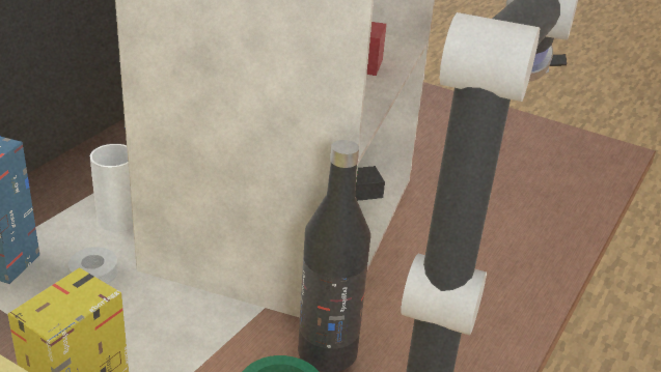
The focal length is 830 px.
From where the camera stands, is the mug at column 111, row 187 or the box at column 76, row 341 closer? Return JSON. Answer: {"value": "box"}
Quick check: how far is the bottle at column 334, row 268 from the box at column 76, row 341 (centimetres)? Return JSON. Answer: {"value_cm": 28.9}
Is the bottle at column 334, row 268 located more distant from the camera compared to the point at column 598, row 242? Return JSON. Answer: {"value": false}
